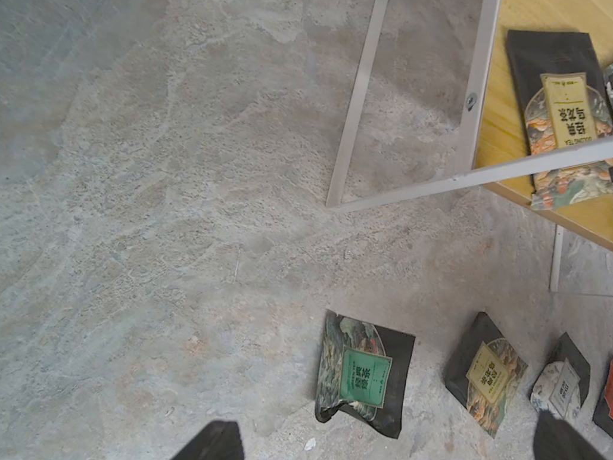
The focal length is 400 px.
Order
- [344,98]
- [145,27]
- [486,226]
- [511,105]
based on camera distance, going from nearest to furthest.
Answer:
1. [511,105]
2. [145,27]
3. [344,98]
4. [486,226]

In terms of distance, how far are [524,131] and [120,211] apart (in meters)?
0.240

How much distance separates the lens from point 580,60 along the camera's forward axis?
0.630 feet

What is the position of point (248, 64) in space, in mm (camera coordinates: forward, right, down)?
(303, -39, -114)

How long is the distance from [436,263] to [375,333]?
8.3 centimetres

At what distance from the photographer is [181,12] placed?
0.949 ft

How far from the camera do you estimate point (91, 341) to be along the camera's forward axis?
0.267 metres

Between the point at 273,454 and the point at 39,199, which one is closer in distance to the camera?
the point at 39,199

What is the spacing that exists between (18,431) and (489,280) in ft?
1.157

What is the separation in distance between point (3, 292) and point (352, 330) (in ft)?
0.691

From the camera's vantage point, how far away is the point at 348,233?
1.060 ft

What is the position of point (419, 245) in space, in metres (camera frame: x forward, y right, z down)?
(0.346, 0.103, 0.013)

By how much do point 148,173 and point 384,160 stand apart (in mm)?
176

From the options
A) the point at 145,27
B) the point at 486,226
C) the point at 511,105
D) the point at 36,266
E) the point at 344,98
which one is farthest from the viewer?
the point at 486,226

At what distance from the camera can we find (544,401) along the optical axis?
1.244ft

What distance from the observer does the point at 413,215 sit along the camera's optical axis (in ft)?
1.132

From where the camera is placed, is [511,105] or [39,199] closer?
[511,105]

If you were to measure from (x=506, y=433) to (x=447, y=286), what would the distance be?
0.153m

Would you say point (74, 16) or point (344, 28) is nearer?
point (74, 16)

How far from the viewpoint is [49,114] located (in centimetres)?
26.4

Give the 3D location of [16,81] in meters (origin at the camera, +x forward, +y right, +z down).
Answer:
(0.260, -0.157, -0.079)

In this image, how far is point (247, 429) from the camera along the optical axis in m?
0.292

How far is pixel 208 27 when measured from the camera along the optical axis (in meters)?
0.295
